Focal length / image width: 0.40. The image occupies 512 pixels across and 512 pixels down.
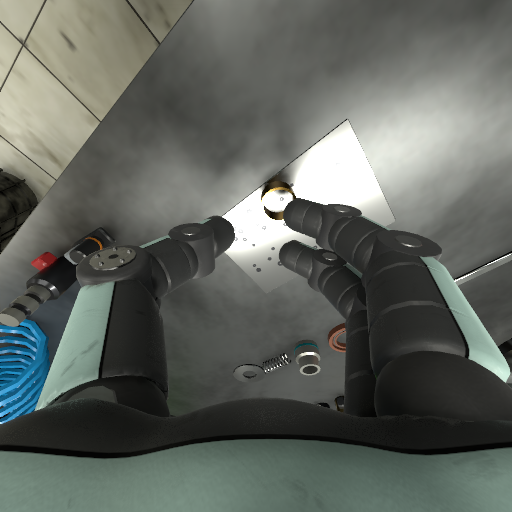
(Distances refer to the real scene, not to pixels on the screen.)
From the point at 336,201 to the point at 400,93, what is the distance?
0.088m

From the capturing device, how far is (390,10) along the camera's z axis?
142 mm

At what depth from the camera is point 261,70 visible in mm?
159

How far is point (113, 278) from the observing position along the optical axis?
0.082 m

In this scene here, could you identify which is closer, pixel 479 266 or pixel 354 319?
pixel 354 319

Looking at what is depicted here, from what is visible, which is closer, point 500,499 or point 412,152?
point 500,499

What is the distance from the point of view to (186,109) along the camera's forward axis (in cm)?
17.2

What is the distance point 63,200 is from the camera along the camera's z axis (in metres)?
0.213

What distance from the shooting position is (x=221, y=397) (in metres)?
0.434

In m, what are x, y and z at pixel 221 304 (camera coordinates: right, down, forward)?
(-0.045, 0.063, 0.290)

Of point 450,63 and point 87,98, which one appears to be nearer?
point 450,63

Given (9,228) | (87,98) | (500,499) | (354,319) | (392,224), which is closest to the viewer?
(500,499)

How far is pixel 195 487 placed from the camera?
2.2cm

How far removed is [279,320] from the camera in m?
0.307

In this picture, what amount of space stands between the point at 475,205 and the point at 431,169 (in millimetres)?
65

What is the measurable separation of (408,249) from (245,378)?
38.3 cm

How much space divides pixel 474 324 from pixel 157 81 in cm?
21.8

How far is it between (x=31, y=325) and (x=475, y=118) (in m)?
0.531

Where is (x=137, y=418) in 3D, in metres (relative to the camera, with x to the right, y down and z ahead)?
(-0.020, 0.028, 0.038)

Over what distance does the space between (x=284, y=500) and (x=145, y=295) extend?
74mm

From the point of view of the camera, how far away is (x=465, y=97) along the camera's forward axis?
167 mm

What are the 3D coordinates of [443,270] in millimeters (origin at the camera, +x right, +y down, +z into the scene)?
(62, 5, 74)

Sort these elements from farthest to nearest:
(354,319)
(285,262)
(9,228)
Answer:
(9,228), (285,262), (354,319)
